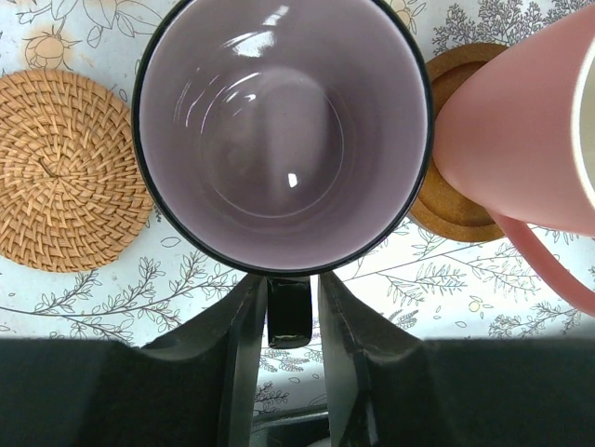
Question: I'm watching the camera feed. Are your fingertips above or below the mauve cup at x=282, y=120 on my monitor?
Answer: below

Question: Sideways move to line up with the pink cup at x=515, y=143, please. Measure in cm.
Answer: right 7.7 centimeters

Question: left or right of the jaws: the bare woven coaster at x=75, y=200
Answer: left

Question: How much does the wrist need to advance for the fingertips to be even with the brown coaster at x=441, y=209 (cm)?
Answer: 5.8 centimeters

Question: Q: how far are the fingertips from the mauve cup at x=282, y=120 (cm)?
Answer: 6.7 centimeters

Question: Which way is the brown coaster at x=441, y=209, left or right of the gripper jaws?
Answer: right

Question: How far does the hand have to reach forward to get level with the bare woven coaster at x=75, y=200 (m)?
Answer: 0.045 meters

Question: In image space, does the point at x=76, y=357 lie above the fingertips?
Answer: no

